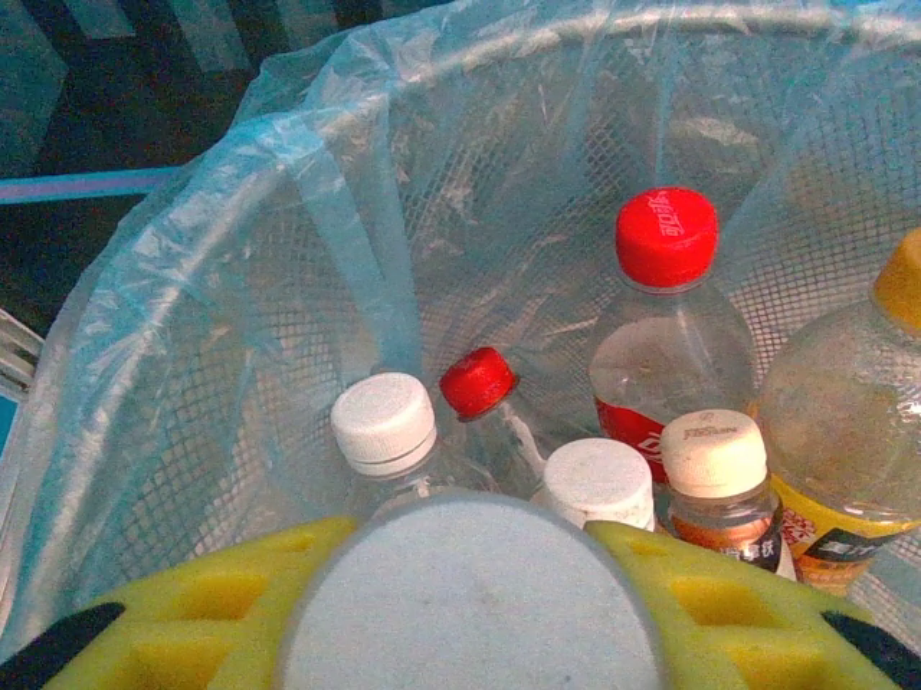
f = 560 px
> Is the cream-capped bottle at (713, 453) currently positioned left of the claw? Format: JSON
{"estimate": false}
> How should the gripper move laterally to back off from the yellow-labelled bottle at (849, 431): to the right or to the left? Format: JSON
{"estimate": "left"}
